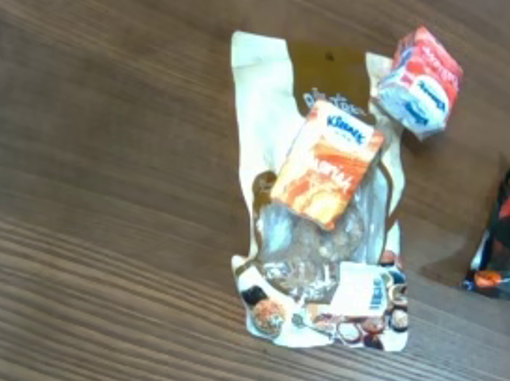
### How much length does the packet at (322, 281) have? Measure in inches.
8.8 inches

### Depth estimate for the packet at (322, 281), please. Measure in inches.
17.1 inches

